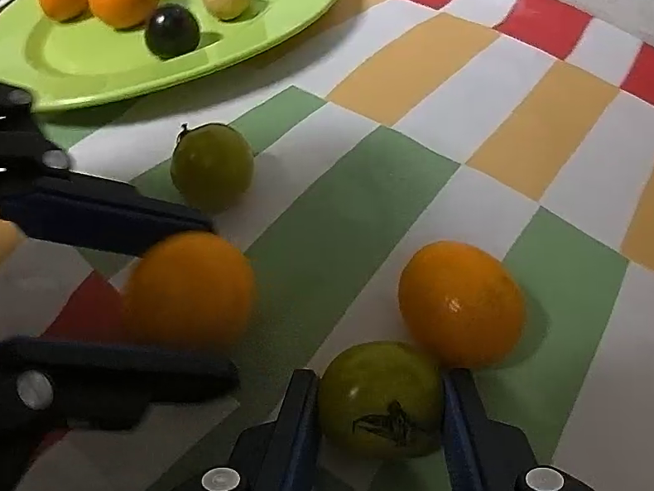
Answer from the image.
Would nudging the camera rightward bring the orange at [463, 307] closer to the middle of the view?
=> yes
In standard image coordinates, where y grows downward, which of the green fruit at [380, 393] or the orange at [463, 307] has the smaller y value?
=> the orange
